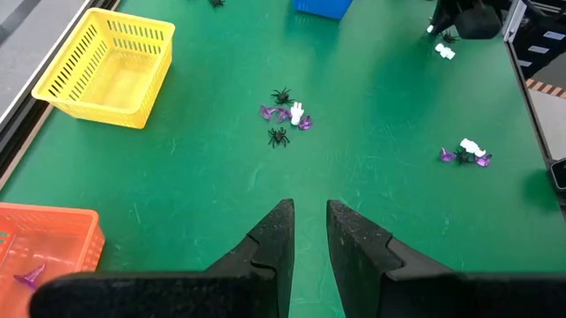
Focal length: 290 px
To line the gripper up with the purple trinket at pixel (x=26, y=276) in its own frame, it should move 264 millimetres to the left and 145 millimetres down.
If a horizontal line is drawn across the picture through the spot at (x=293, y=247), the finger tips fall above it.
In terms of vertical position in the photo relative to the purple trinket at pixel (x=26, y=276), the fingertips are further up.
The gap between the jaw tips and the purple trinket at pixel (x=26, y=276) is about 326 millimetres.
